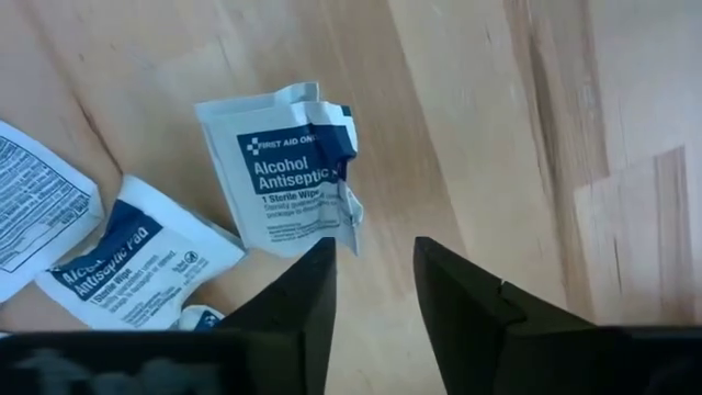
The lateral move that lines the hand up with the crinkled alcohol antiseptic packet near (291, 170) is 2.6 centimetres left.
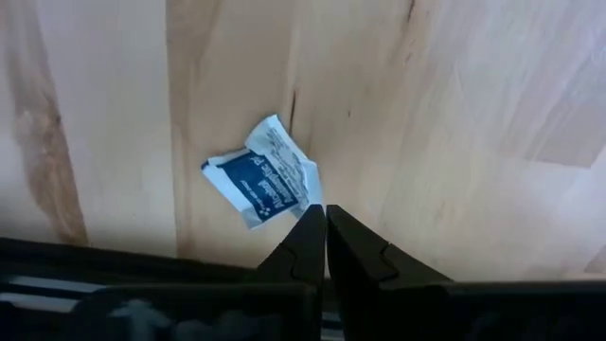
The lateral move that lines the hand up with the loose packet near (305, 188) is 0.9 centimetres left.
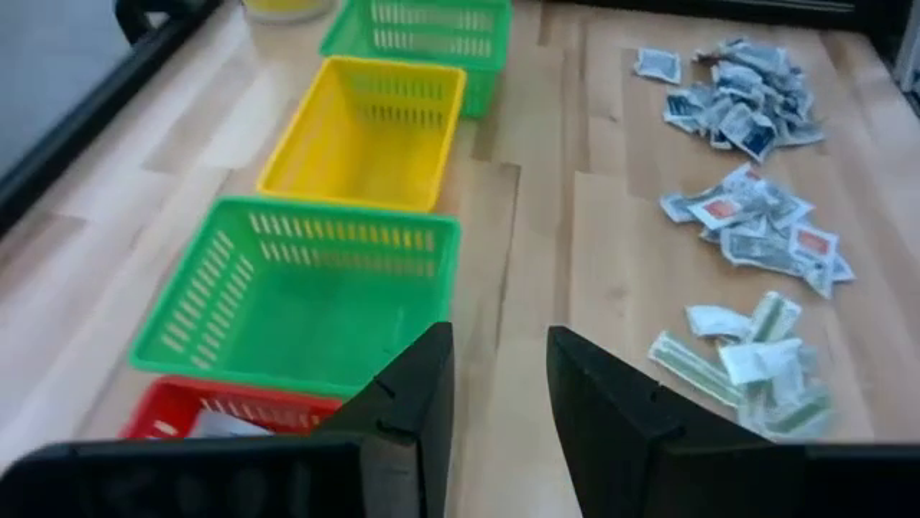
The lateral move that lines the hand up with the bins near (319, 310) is 10.5 centimetres left.
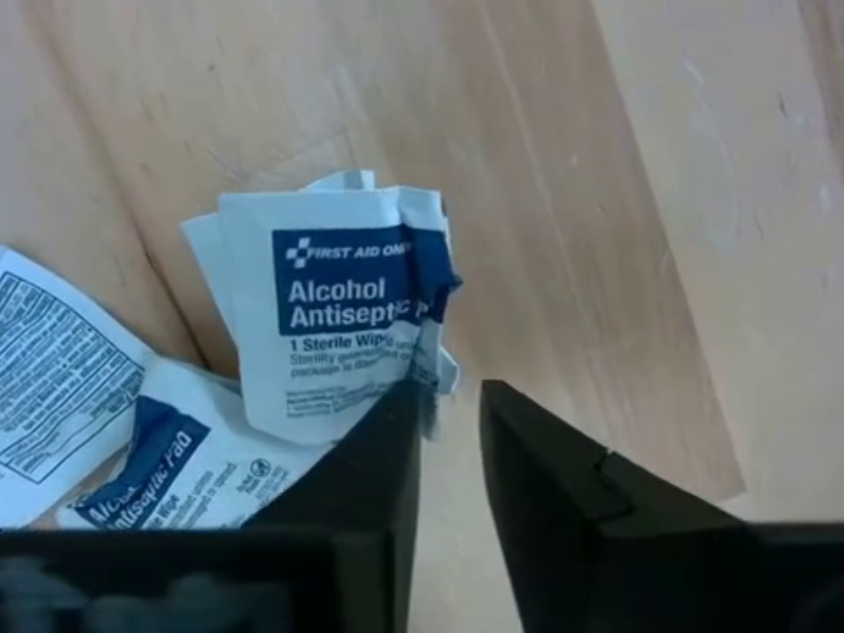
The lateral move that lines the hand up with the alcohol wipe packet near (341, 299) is 2.2 centimetres left.
